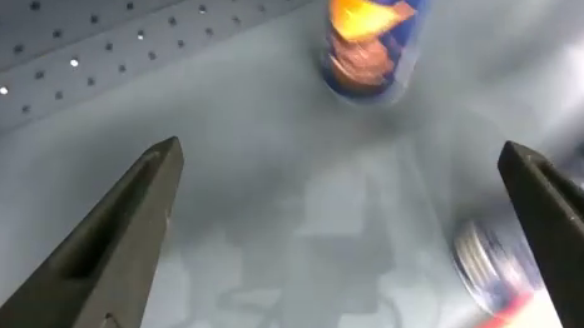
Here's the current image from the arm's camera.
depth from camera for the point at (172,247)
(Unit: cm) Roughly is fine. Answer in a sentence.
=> It's about 28 cm away.
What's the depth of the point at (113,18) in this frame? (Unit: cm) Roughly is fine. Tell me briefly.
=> 31 cm.
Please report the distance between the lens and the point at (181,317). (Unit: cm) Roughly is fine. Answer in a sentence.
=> I'd estimate 26 cm.
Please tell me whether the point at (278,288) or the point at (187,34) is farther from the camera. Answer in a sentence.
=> I'd go with the point at (187,34).
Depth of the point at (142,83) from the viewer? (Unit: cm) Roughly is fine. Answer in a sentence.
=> That's 34 cm.
